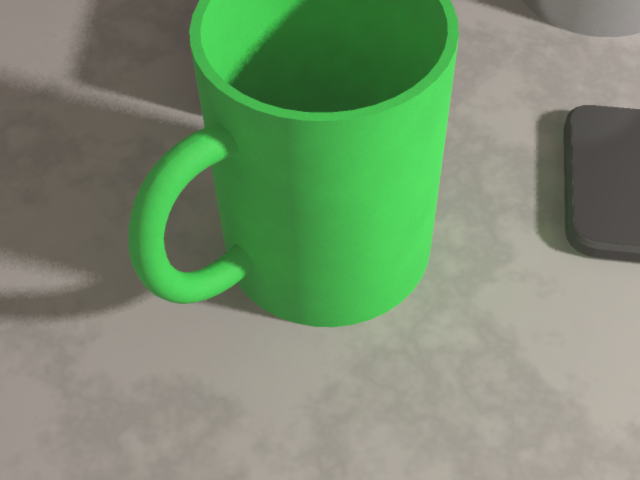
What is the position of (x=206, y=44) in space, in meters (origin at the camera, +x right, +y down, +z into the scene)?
(-0.033, -0.056, 0.261)

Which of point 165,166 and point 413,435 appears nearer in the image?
point 165,166

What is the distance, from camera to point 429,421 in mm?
286

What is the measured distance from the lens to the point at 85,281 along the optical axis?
32.1 centimetres

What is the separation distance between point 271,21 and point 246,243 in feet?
0.232

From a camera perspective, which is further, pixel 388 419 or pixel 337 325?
pixel 337 325

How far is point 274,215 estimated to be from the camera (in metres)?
0.264

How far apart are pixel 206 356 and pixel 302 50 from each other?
0.107 metres

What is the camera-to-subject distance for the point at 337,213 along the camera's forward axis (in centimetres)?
25.9

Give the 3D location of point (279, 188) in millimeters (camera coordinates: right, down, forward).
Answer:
(-11, -14, 253)

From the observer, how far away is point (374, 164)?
245 mm

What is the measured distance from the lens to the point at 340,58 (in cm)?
30.5

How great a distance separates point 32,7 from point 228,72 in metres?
0.172

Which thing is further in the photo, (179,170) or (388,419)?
(388,419)

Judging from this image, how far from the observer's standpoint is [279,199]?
257 mm

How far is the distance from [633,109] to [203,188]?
0.171 m

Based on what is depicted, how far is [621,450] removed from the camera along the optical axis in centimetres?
27.9
